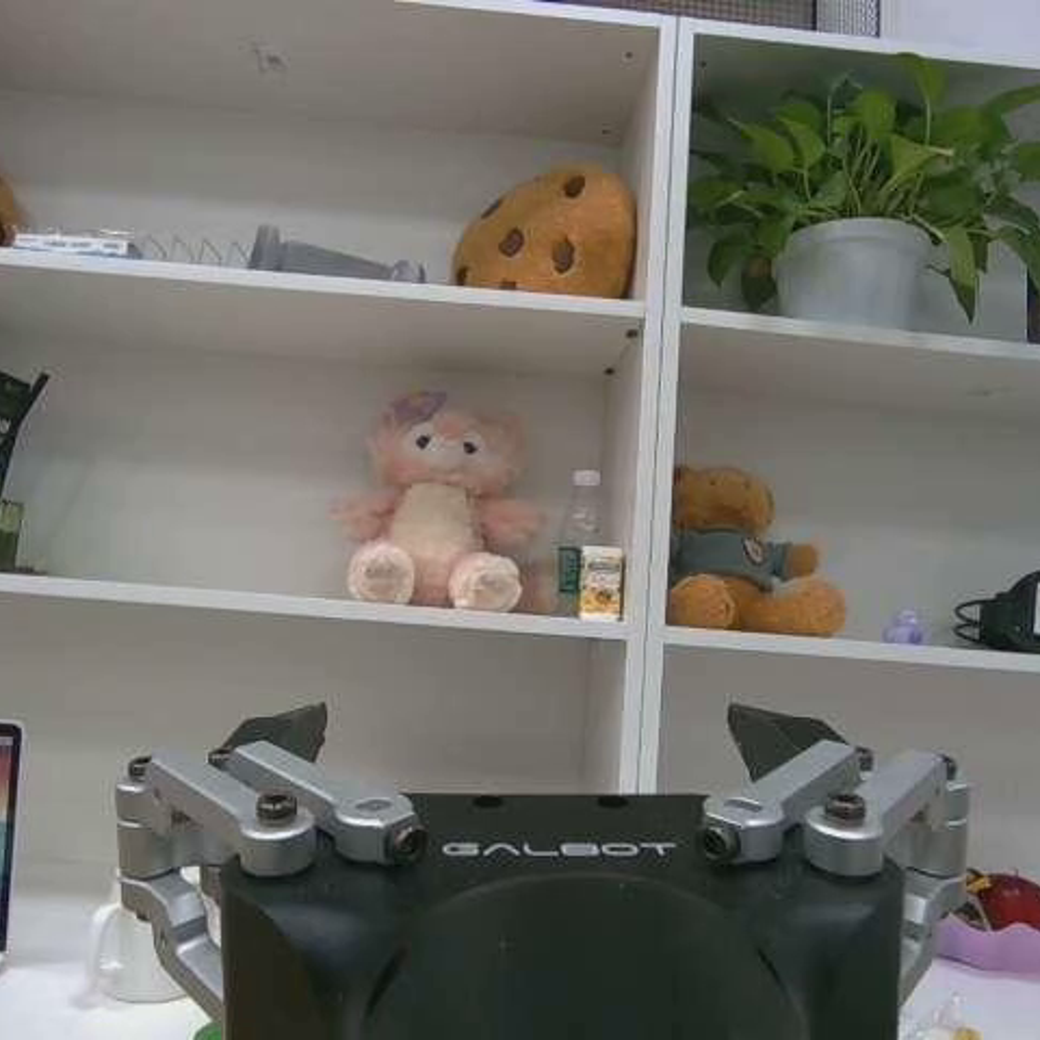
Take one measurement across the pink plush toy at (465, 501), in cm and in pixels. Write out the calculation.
Physical size ≈ 20.0 cm
Edge pixels: (368, 494), (537, 507)
Size in pixels = √((537 - 368)² + (507 - 494)²) = 169 px
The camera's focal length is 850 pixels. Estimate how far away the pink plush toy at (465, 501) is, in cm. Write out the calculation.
Distance from the camera = focal length · physical size / size in pixels = 850 · 20.0 / 169 = 100.6 cm
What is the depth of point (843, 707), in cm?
110.8
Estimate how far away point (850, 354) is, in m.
0.96
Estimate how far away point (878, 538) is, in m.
1.15
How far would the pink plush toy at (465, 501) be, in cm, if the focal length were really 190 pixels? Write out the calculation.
Distance from the camera = focal length · physical size / size in pixels = 190 · 20.0 / 169 = 22.5 cm
